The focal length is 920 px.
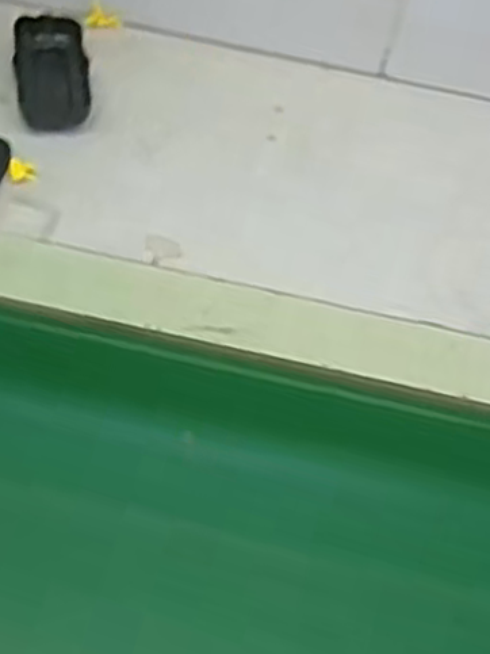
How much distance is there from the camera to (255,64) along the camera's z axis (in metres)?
0.71

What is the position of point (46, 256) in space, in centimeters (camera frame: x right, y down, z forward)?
(-12.5, -4.5, 57.1)

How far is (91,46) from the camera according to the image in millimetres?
684

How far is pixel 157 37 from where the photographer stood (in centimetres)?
70.7

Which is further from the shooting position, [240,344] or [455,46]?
[455,46]

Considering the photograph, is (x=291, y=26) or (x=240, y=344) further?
(x=291, y=26)

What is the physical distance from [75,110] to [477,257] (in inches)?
11.69

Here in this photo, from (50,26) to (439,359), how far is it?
37.0 cm

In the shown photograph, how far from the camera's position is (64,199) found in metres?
0.60

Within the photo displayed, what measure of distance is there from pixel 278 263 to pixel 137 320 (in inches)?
4.22

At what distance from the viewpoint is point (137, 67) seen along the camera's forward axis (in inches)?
26.88

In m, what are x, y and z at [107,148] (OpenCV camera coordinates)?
(-0.096, -0.125, 0.634)

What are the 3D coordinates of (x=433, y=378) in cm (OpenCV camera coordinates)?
(11.3, 3.0, 56.2)

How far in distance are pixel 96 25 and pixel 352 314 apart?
0.31m

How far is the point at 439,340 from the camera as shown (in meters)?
0.58

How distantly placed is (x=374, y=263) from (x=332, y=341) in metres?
0.08

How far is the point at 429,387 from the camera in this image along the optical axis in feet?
1.82

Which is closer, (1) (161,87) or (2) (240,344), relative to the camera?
(2) (240,344)

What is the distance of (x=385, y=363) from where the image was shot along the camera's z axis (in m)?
0.56

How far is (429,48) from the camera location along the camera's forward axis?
0.69 meters

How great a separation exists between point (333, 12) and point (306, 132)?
0.318 ft
